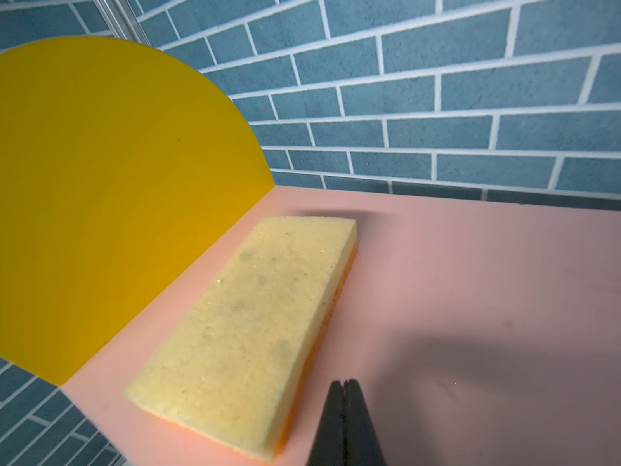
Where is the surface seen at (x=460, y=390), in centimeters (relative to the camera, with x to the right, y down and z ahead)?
(5.9, 5.8, 9.5)

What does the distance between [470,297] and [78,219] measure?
20.9 centimetres

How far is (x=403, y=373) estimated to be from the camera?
0.347 ft

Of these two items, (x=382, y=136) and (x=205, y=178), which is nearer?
(x=205, y=178)

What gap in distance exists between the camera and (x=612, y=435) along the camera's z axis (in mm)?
71

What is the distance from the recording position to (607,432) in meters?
0.072

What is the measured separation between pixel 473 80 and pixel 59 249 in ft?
1.123

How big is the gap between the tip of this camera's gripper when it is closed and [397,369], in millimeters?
32

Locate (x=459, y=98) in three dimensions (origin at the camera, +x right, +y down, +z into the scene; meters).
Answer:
(0.158, -0.133, 0.265)

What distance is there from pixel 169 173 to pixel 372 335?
165mm

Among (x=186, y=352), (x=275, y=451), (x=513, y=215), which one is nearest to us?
(x=275, y=451)

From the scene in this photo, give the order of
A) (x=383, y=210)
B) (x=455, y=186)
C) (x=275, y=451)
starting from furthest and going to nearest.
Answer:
(x=455, y=186), (x=383, y=210), (x=275, y=451)

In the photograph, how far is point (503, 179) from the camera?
283 millimetres

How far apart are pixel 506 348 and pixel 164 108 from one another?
0.229 m

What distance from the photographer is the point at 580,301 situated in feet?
0.339

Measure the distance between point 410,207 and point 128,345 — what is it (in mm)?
198

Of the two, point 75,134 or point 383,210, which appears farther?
point 383,210

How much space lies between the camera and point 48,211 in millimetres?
148

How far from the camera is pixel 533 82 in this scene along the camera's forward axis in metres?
0.222

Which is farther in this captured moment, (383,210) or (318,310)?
(383,210)

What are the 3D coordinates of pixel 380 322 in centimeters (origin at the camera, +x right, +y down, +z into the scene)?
(3.6, 4.2, 12.7)

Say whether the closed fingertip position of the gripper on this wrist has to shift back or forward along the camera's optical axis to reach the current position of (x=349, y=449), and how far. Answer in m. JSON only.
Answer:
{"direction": "back", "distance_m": 0.030}

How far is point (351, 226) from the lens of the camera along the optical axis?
0.155 m

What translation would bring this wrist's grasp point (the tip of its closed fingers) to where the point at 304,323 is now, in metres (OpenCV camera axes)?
(-0.013, -0.017, 0.024)

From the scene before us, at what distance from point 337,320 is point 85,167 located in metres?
0.155

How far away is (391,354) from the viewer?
0.113m

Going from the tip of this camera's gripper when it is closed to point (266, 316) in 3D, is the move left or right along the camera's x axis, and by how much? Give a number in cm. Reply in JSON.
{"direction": "left", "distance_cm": 3.0}
